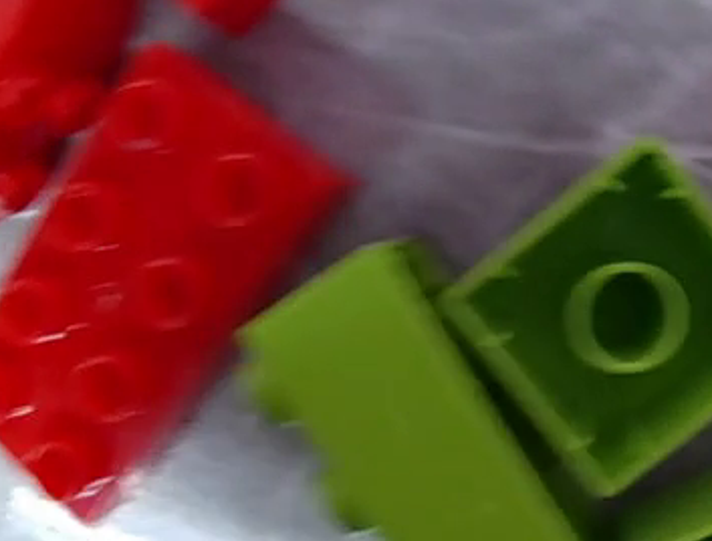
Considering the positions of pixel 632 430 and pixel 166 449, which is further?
pixel 166 449

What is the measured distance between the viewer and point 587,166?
0.384 feet

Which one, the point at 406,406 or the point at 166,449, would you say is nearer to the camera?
the point at 406,406

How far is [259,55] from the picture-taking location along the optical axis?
0.125 m

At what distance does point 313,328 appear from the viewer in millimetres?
94

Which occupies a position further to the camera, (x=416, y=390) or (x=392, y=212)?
(x=392, y=212)

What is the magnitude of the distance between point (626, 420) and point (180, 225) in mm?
61

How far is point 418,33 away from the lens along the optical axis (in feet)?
0.395

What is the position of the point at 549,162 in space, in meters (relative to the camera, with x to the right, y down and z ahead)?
(0.027, -0.015, 0.118)

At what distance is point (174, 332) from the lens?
11.1 centimetres

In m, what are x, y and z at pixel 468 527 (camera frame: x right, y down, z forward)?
(0.012, 0.029, 0.093)

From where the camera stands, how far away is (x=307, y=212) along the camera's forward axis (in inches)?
4.27

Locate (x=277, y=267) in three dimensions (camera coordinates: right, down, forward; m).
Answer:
(-0.010, 0.000, 0.112)

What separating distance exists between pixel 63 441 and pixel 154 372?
17 millimetres

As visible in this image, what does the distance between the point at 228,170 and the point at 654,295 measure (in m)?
0.054

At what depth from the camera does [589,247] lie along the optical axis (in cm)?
9.9

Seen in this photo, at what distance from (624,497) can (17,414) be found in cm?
9.0

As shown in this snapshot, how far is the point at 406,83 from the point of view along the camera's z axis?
0.121 m

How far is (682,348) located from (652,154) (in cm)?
2.4

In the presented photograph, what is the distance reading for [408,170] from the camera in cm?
12.2

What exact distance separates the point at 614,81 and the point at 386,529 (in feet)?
0.225
